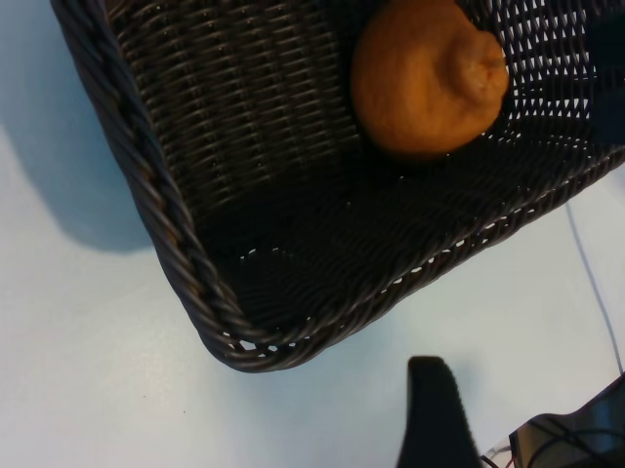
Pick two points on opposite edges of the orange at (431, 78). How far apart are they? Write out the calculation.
Real size ≈ 9.4 cm
Edges: (351, 78), (508, 78)
Size in pixels = 508 - 351 = 157 px
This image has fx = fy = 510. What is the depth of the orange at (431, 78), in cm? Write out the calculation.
Depth = focal length × real size / size in pixels = 510 × 9.4 / 157 = 30.5 cm
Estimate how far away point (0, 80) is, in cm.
23.5
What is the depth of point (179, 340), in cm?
29.8
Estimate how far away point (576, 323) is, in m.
0.49
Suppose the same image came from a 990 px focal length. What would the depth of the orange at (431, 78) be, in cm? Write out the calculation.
Depth = focal length × real size / size in pixels = 990 × 9.4 / 157 = 59.3 cm
